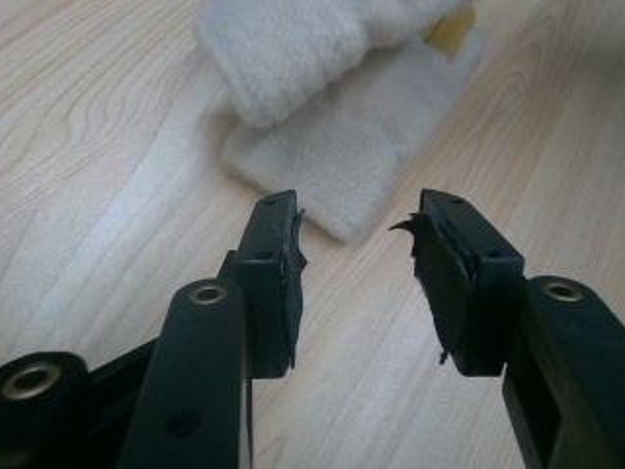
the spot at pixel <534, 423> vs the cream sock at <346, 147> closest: the spot at pixel <534, 423>
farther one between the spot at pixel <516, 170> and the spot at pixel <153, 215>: the spot at pixel <516, 170>
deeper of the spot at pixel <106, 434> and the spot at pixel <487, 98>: the spot at pixel <487, 98>
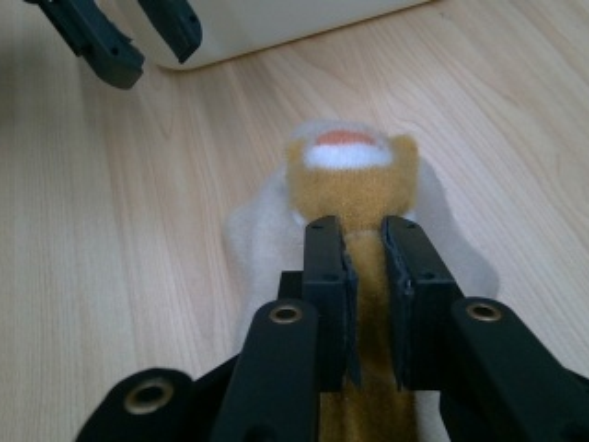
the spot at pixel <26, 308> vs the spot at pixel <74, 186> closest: the spot at pixel <26, 308>
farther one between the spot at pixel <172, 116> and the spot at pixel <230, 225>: the spot at pixel <172, 116>
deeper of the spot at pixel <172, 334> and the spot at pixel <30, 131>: the spot at pixel <30, 131>
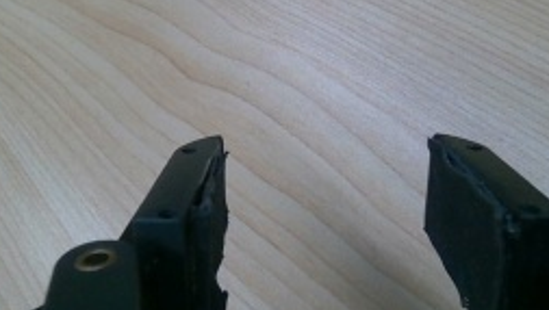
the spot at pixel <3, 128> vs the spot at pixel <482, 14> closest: the spot at pixel <482, 14>
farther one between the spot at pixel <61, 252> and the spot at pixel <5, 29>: the spot at pixel <5, 29>
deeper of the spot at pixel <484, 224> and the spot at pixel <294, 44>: the spot at pixel <294, 44>
